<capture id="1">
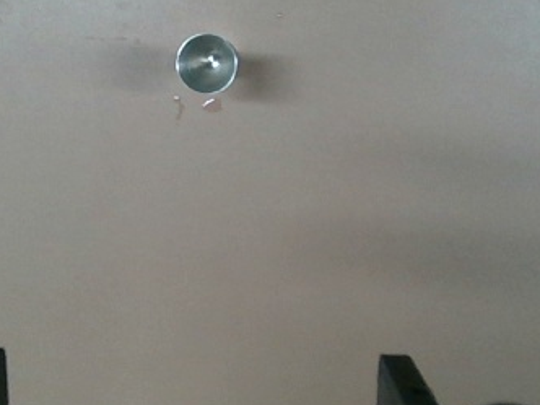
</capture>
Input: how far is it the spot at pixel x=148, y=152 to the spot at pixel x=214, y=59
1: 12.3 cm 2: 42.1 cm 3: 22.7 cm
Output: 1
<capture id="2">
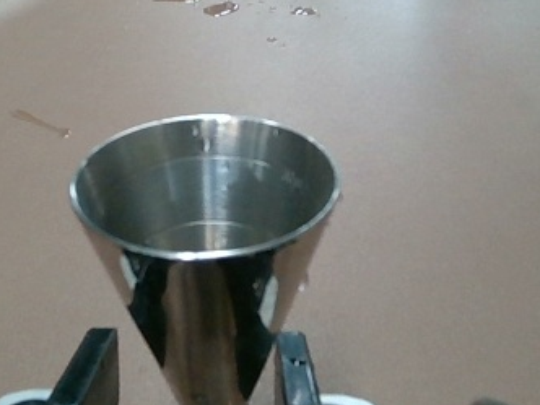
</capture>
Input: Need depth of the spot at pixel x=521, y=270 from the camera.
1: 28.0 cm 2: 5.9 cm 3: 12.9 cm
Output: 1
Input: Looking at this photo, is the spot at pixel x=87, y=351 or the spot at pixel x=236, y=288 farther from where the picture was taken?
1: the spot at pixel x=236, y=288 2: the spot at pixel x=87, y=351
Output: 2
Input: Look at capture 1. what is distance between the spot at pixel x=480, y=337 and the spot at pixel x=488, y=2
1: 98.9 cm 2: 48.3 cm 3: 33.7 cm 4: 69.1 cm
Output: 3
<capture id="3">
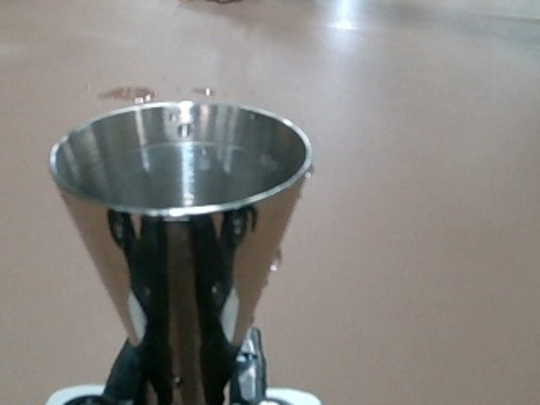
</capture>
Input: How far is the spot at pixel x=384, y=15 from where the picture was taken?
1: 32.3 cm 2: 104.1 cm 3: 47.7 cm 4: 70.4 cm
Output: 2
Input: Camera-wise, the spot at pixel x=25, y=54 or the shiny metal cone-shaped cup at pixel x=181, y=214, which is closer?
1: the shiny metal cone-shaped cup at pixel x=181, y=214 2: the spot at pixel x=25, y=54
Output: 1
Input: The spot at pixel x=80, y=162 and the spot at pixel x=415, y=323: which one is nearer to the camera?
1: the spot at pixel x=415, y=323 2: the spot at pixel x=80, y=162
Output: 2
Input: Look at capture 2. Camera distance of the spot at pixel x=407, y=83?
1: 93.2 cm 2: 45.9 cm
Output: 2
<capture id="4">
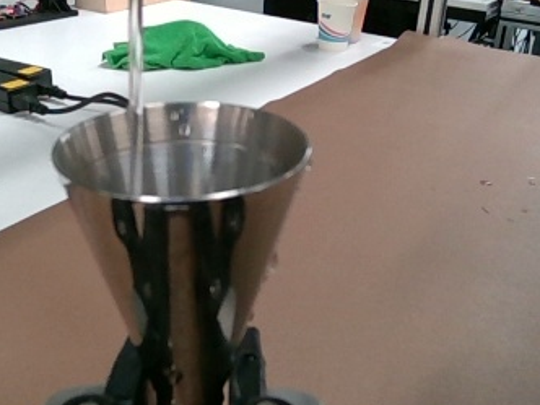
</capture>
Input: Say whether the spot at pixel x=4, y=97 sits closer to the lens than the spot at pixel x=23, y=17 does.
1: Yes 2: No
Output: 1
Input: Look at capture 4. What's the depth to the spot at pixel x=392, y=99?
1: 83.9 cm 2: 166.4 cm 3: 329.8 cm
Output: 1
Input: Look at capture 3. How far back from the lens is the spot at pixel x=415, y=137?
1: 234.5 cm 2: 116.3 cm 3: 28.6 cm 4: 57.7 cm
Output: 4
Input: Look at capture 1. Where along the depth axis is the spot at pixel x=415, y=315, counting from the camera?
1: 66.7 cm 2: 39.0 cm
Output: 1
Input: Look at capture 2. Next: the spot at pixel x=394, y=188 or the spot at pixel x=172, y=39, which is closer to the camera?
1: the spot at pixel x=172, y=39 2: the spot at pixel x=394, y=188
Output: 2
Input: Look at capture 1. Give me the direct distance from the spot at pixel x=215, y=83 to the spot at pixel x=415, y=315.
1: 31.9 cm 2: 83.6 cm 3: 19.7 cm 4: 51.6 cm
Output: 1
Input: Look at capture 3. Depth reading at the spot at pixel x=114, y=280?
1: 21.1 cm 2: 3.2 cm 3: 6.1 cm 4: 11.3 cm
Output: 4
